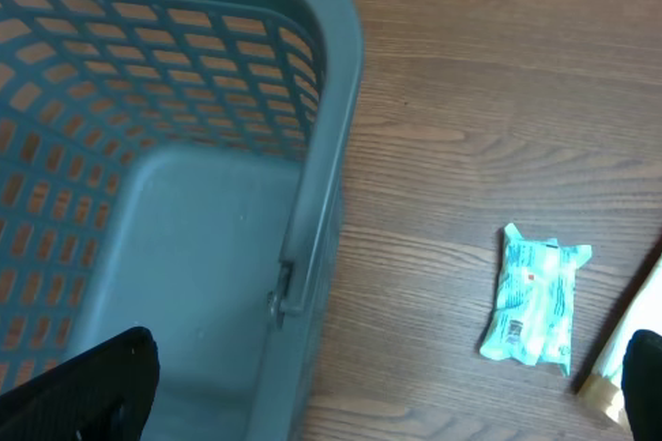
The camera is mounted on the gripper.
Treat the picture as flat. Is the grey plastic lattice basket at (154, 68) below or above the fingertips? above
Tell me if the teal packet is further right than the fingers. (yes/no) yes
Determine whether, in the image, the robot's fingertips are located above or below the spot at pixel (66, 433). above
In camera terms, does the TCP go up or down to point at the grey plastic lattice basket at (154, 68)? up
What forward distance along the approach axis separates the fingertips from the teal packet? 23.3 cm
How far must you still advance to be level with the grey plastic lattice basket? 25.8 cm
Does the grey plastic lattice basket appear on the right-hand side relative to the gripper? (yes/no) no
